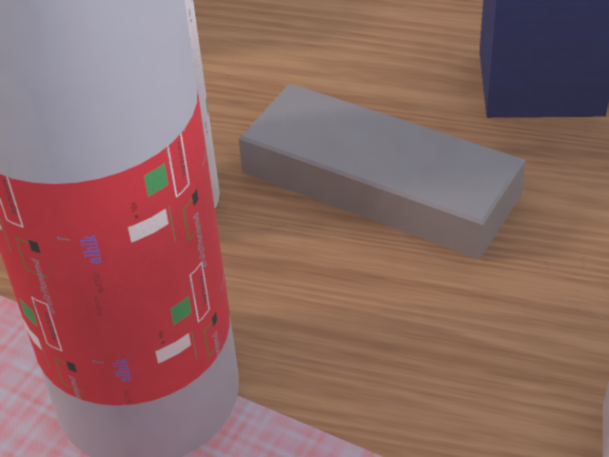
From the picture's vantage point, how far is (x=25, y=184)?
341 mm

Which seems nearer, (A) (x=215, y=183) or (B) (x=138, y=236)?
(B) (x=138, y=236)

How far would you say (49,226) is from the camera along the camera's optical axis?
0.35 meters

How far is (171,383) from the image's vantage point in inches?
16.35

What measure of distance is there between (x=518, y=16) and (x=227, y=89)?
6.35 inches

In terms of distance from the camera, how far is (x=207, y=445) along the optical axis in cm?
45.0

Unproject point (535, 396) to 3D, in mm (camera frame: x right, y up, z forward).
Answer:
(93, -68, 461)

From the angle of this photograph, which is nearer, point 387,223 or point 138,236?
point 138,236

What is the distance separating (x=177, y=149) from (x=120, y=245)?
36mm

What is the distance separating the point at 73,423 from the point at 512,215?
0.22 metres

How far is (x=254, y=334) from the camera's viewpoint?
491 mm

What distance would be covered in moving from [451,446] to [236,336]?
4.12 inches

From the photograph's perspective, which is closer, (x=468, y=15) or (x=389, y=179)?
(x=389, y=179)

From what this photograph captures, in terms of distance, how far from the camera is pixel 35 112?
320 millimetres

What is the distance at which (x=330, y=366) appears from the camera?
18.76 inches

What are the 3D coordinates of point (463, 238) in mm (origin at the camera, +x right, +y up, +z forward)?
(71, -4, 510)

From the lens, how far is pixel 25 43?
309 mm

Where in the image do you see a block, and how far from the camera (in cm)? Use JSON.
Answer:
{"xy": [383, 168], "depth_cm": 52.5}
